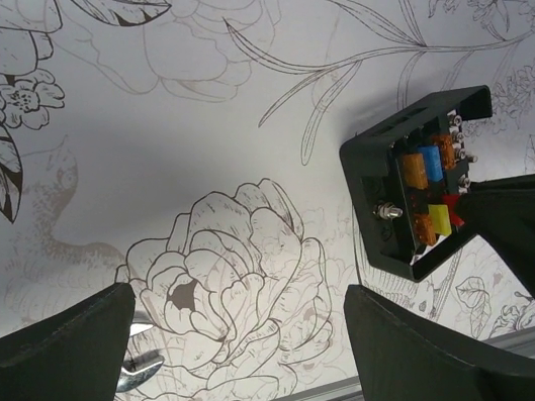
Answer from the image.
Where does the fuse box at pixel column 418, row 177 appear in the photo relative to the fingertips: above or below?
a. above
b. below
a

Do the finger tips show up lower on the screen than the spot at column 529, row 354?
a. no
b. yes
a

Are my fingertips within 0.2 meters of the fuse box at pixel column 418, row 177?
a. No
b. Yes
b

